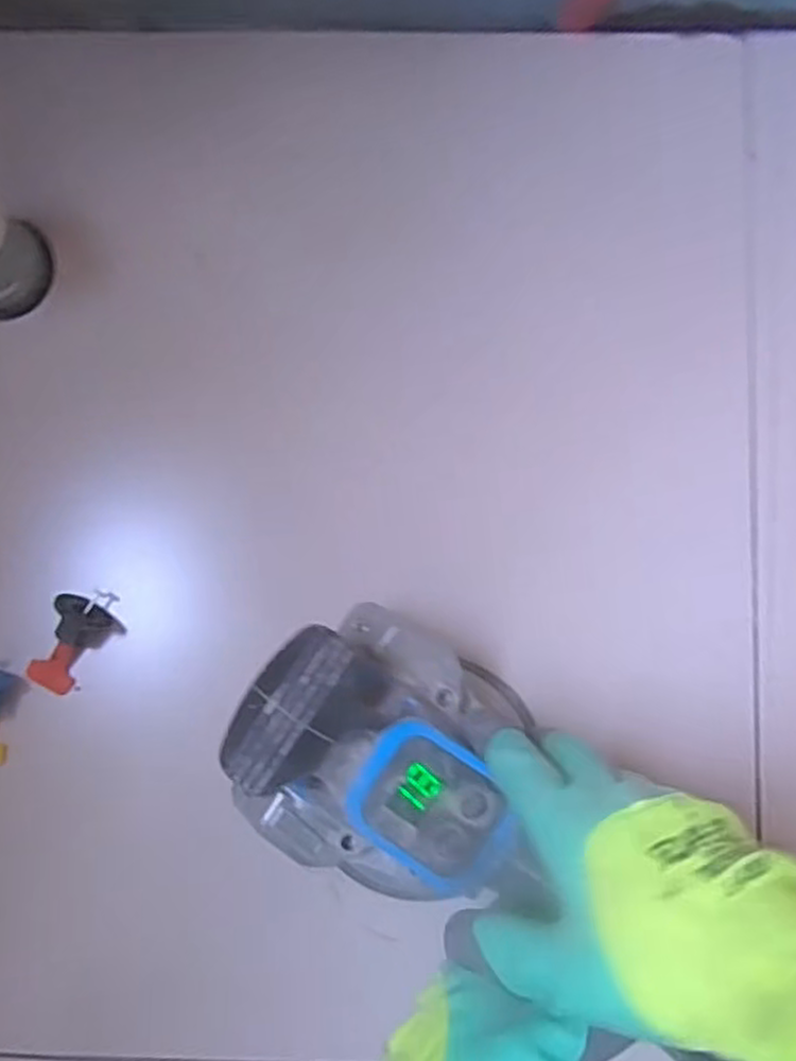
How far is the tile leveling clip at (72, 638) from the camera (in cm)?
46.0
